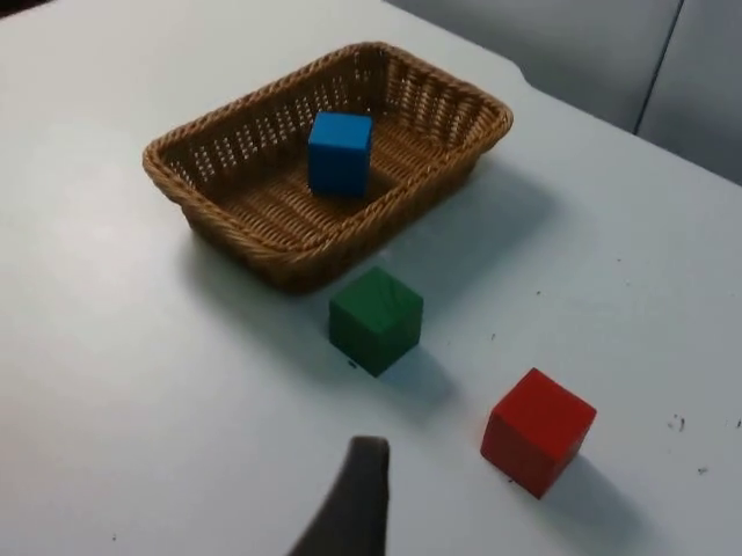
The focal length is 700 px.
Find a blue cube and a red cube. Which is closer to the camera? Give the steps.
Blue cube: at (341, 136), depth: about 61.7 cm
Red cube: at (539, 423), depth: about 44.4 cm
Compare the depths: 44.4 < 61.7
Answer: red cube
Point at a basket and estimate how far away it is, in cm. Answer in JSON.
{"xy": [233, 167], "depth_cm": 65.2}
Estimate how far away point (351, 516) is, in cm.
8.8
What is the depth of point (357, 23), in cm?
89.8
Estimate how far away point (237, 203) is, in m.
0.636
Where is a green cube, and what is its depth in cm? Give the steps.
Position in the image: (377, 312)
Edge pixels: (346, 355), (403, 284)
Size in the image = sqrt((403 - 346)^2 + (355 - 284)^2) = 91 px
True size: about 6.9 cm
Distance from the camera = focal length * true size / size in the image = 700 * 6.9 / 91 = 53.1 cm
